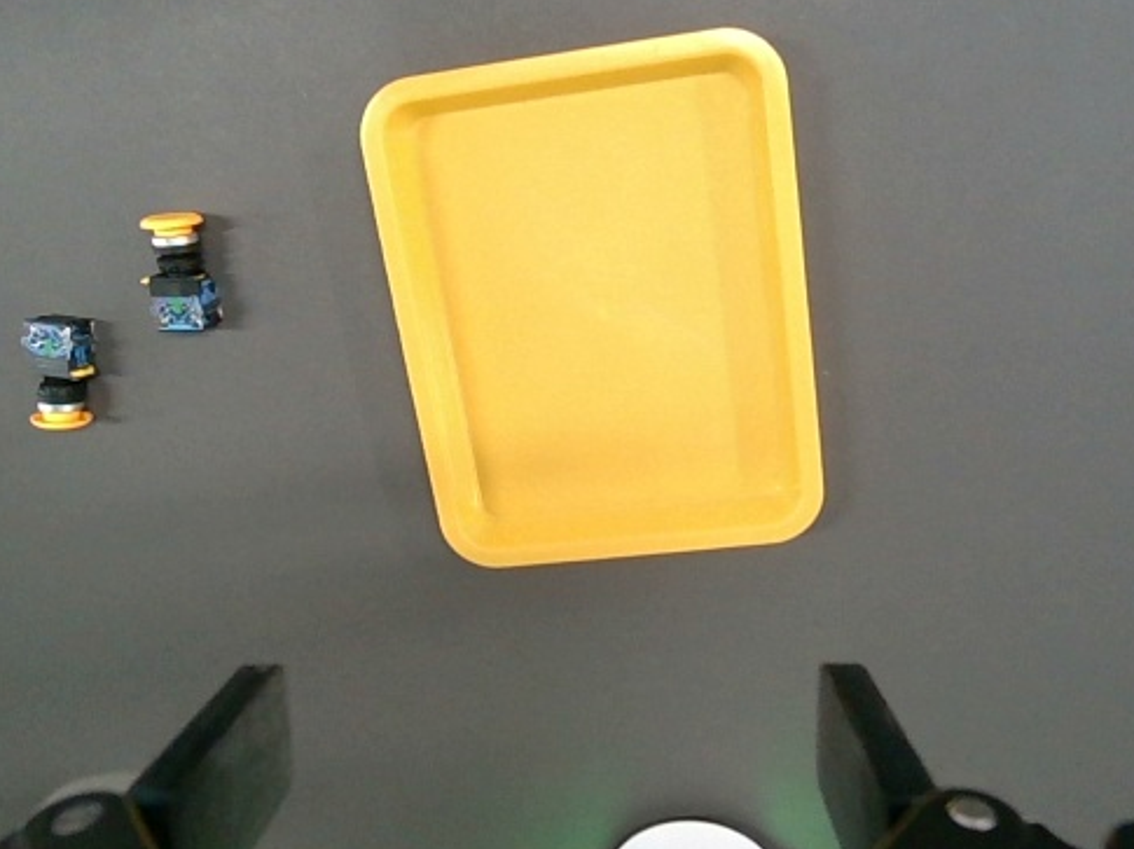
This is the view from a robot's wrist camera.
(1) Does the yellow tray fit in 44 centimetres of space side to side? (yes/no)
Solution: Yes
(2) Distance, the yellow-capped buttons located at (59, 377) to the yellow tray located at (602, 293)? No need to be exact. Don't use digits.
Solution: Forty centimetres
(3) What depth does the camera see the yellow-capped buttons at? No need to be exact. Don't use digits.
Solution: Sixty-five centimetres
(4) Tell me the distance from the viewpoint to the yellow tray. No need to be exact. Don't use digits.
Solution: Sixty-one centimetres
